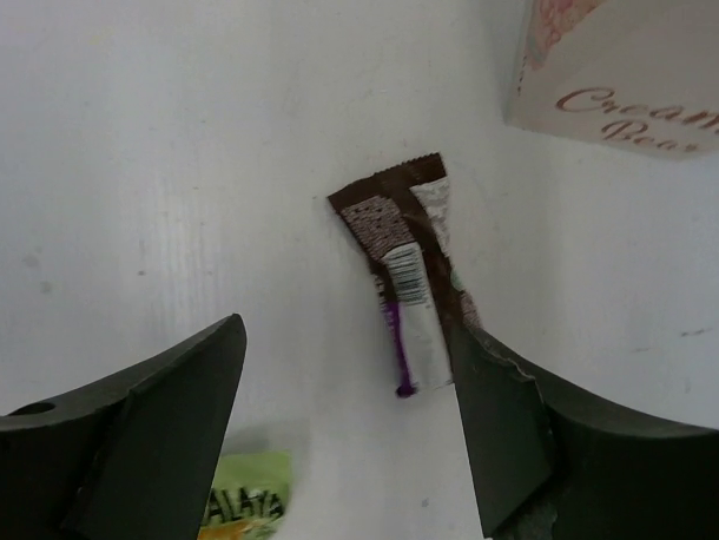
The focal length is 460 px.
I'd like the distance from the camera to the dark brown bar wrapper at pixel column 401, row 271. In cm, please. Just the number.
23.2
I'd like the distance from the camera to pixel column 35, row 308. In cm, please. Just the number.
23.6
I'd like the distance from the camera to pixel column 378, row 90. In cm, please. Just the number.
24.8
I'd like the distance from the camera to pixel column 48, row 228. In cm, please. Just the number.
23.6
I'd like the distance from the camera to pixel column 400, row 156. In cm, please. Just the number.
25.0
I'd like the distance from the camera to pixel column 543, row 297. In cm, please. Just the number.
25.9
